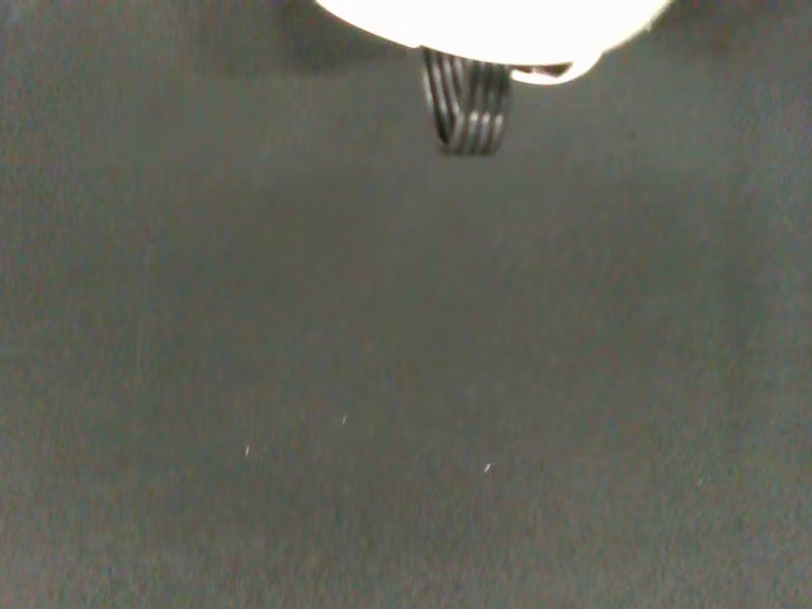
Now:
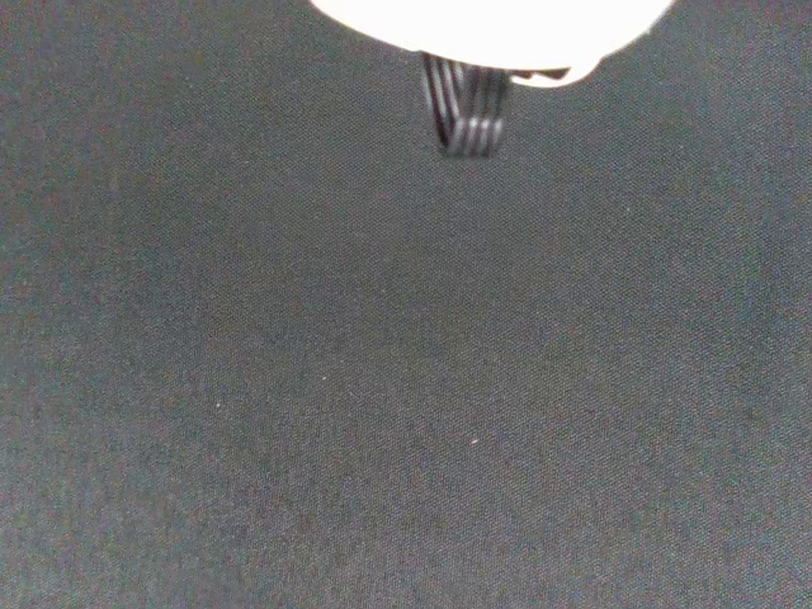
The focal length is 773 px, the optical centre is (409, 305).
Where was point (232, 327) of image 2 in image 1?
[259, 377]
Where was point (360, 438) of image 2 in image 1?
[382, 472]
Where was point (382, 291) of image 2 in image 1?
[394, 335]
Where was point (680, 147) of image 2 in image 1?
[647, 196]
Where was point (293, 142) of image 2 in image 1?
[308, 211]
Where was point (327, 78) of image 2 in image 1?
[336, 155]
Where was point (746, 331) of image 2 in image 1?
[725, 351]
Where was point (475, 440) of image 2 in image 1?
[488, 467]
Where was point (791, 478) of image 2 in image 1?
[782, 484]
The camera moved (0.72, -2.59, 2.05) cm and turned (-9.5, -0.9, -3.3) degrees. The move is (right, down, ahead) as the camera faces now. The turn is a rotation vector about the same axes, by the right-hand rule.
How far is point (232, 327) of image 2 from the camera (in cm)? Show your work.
In image 1: (259, 377)
Lens distortion: small
With the camera's turn undone = (259, 377) rotated by (9.5, 0.9, 3.3) degrees = (272, 240)
Disparity in y = 240 − 327 = -87 px
Pixels from centre = 240 − 305 = -65 px
Depth = (focal length × move down − pixels from centre × move ahead) / disparity = (773 × (-2.59) − (-65) × 2.05) / (-87) = (-2002.07 − (-133.25)) / (-87) = -1868.82 / (-87) = 21.5 cm
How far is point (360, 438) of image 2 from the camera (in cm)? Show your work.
In image 1: (382, 472)
Lens distortion: small
With the camera's turn undone = (382, 472) rotated by (9.5, 0.9, 3.3) degrees = (389, 340)
Disparity in y = 340 − 438 = -98 px
Pixels from centre = 340 − 305 = 35 px
Depth = (focal length × move down − pixels from centre × move ahead) / disparity = (773 × (-2.59) − 35 × 2.05) / (-98) = (-2002.07 − 71.75) / (-98) = -2073.82 / (-98) = 21.2 cm
